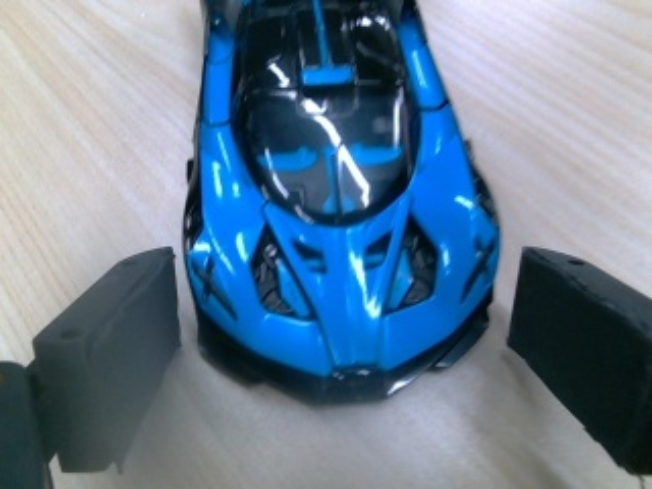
If I'm looking through this camera, how far away is the glossy blue-and-black toy car near 337,192? 4 inches
Tell me the distance between the camera and point 235,263. 4 inches
Say whether point 204,115 sits closer to the lens than point 251,339 does. no
Estimate the distance from the camera to point 345,51. 4 inches
Is point 70,412 further back in the scene than point 483,357? no
